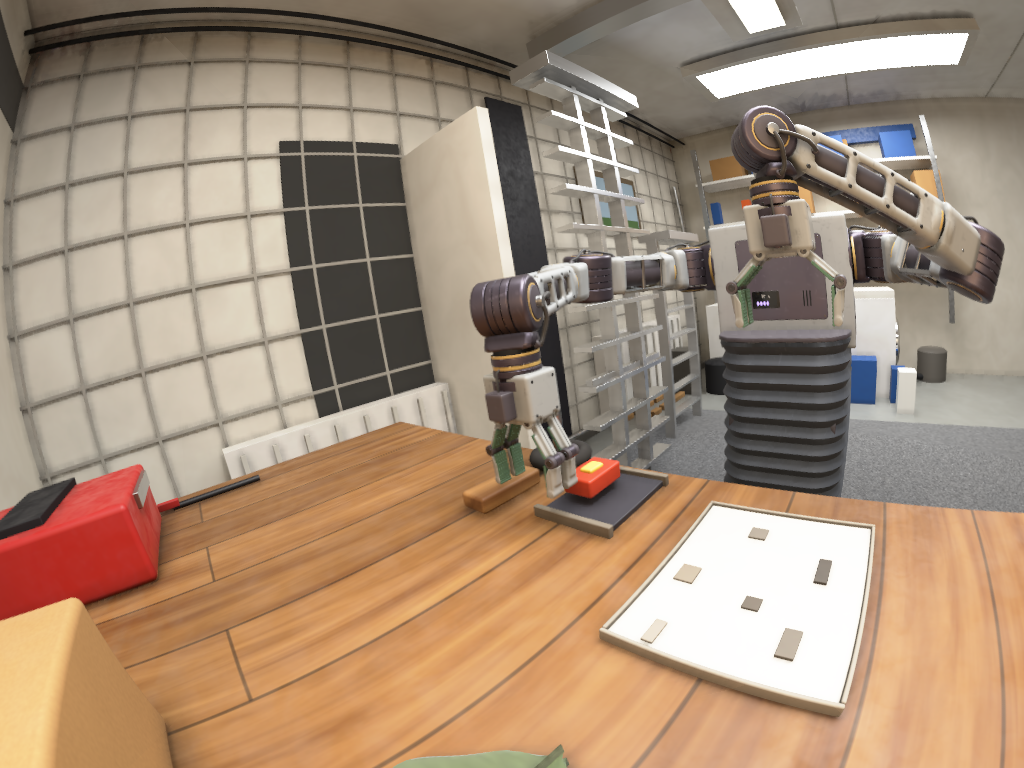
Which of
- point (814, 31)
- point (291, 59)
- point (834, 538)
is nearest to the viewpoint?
point (834, 538)

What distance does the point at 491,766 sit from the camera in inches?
8.19

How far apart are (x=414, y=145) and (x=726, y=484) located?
240.9 cm

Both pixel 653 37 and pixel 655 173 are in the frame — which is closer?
pixel 653 37

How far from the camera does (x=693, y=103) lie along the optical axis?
3373 millimetres

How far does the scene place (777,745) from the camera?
175mm

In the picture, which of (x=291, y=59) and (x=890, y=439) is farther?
(x=890, y=439)

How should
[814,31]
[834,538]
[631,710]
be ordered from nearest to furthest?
1. [631,710]
2. [834,538]
3. [814,31]

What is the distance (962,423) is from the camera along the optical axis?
1841 millimetres

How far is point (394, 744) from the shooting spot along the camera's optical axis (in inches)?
9.37

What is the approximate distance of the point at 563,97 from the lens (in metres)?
1.738

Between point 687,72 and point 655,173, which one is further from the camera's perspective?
point 655,173

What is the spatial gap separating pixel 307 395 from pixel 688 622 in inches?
74.87

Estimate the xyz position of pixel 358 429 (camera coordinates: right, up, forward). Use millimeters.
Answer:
(-729, -216, 1908)

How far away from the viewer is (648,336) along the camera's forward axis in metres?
3.788

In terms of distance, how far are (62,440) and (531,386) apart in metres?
1.970

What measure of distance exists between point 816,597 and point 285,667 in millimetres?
528

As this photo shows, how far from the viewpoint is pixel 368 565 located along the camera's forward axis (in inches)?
20.19

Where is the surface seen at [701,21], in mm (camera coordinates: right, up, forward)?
(1301, 2488, 1932)

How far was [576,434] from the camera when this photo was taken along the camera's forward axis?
10.357 feet

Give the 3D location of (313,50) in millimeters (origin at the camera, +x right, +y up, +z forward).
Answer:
(-1103, 1853, 1647)

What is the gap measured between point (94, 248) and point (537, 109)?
3.110 m

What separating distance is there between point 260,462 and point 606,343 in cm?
162.4
